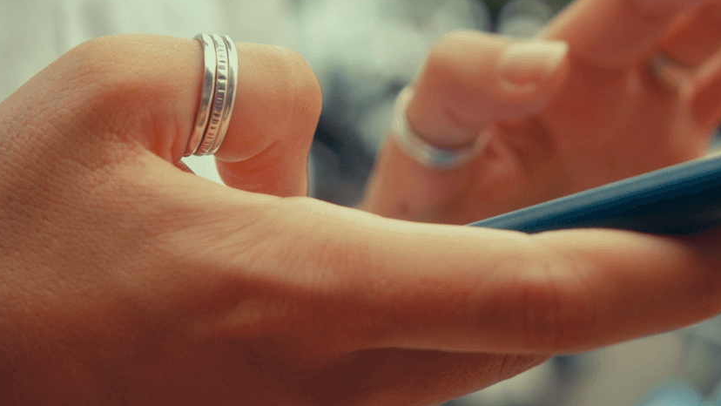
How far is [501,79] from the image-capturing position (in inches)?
35.8

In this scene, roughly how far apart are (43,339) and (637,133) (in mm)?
666

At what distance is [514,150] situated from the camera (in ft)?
3.52

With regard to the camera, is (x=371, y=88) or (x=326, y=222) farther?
(x=371, y=88)

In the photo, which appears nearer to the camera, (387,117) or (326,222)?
(326,222)

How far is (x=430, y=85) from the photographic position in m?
0.98

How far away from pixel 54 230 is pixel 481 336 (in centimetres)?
24

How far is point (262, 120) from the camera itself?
2.14ft

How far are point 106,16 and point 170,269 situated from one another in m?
0.61

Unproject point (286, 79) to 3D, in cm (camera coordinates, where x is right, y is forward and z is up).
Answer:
(-5, 66, 8)

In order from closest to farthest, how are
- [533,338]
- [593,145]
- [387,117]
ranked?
[533,338], [593,145], [387,117]

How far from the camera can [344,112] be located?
5.40m

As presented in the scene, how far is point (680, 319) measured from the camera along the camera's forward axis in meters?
0.62

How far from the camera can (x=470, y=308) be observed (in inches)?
22.6

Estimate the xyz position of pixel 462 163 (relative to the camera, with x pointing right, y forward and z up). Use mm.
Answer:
(101, 1034, 39)

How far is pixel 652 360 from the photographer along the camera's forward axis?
558 centimetres

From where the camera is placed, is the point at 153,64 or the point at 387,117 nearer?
the point at 153,64

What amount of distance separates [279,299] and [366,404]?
97mm

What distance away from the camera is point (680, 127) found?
1.08m

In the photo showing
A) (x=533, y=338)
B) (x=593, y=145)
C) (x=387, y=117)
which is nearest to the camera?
(x=533, y=338)

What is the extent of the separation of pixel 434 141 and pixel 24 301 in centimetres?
51

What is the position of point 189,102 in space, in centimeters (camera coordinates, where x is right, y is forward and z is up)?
(-10, 63, 6)

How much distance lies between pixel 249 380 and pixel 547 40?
515 millimetres
